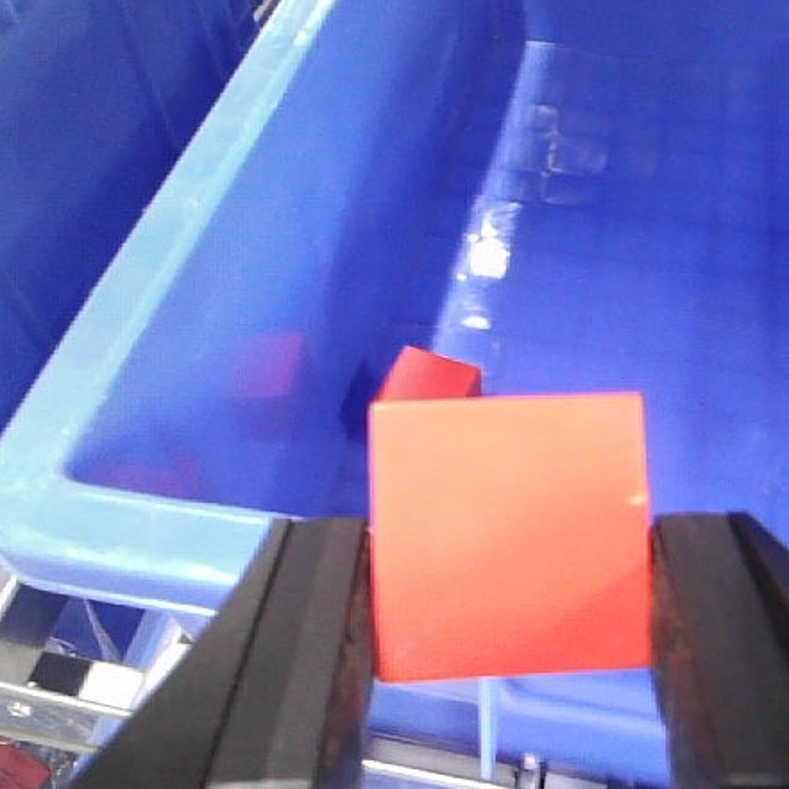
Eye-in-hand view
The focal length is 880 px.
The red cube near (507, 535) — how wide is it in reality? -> It's about 3.3 cm across.
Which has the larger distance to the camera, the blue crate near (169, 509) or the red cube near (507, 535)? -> The blue crate is more distant.
